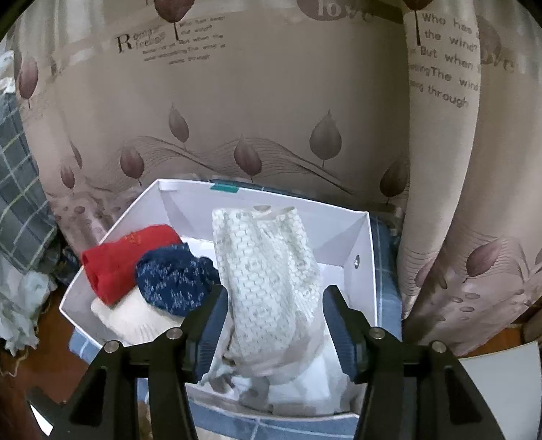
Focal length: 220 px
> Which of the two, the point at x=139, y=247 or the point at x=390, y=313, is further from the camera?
The point at x=390, y=313
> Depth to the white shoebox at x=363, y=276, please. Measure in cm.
21.8 centimeters
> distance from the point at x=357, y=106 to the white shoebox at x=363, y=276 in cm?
23.1 centimeters
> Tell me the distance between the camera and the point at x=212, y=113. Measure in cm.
35.7 centimeters
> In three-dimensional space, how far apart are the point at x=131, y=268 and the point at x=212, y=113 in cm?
29.1 centimeters
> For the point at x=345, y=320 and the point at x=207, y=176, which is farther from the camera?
The point at x=207, y=176
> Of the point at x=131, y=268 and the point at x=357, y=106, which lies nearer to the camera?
The point at x=131, y=268
